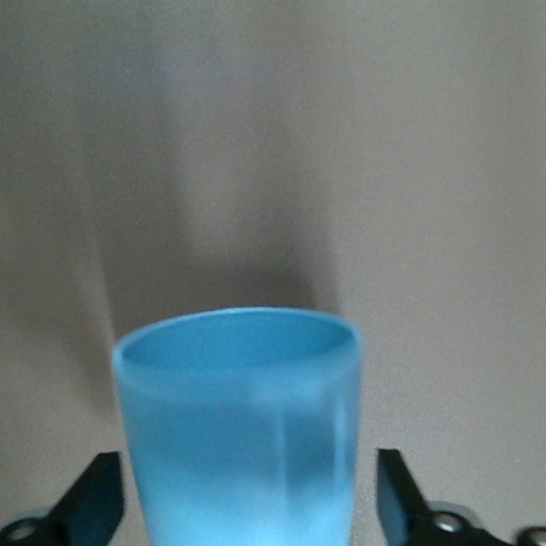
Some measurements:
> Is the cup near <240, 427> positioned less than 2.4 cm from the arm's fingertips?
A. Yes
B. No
B.
